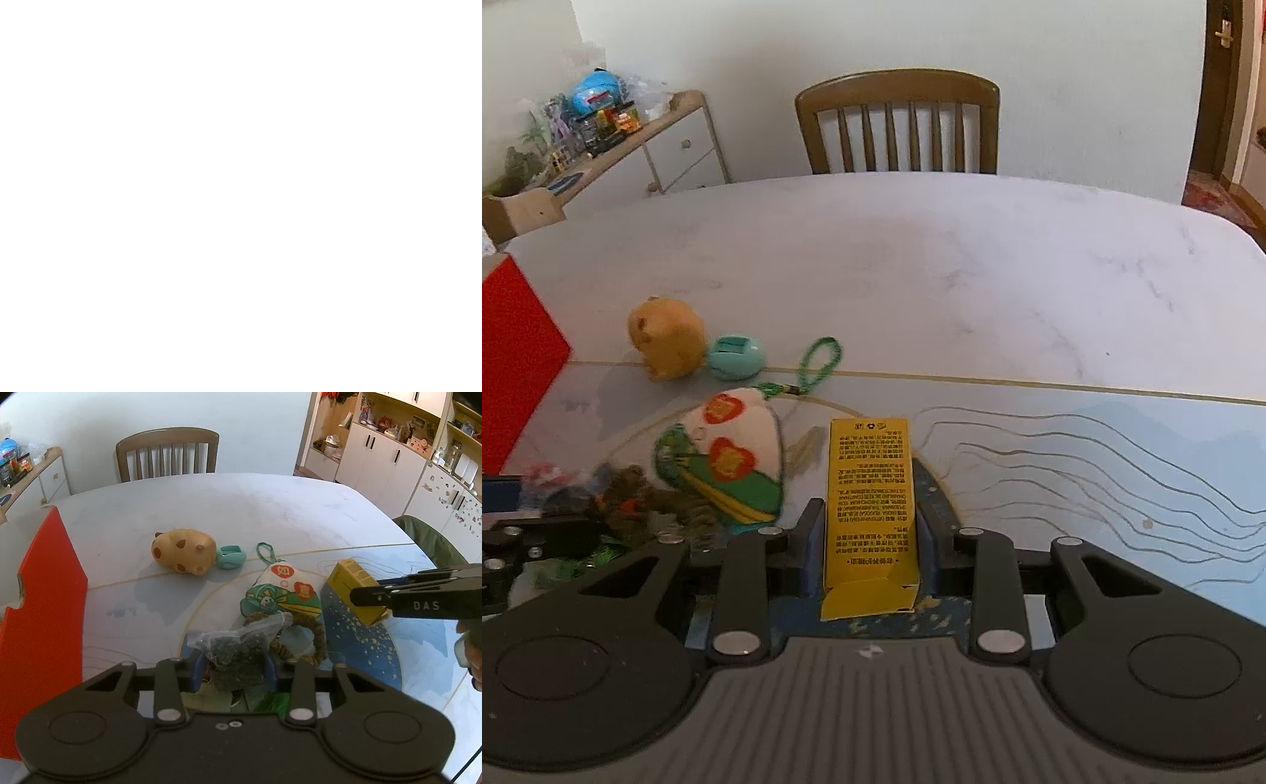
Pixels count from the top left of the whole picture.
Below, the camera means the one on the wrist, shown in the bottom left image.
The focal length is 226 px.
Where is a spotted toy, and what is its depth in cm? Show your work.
Pixel: (184, 552)
Edge pixels: (180, 573), (187, 529)
Size in pixels = √((187 − 180)² + (573 − 529)²) = 45 px
Actual size ≈ 4.8 cm
Depth = focal length × actual size ÷ size in pixels = 226 × 4.8 ÷ 45 = 24.1 cm
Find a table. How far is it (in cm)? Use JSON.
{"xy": [271, 513], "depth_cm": 36.4}
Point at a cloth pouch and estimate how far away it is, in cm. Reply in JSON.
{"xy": [283, 589], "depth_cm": 20.3}
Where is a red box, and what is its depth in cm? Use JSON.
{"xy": [45, 609], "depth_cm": 12.4}
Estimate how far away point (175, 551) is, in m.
0.225
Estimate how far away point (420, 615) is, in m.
0.119
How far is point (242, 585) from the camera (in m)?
0.254
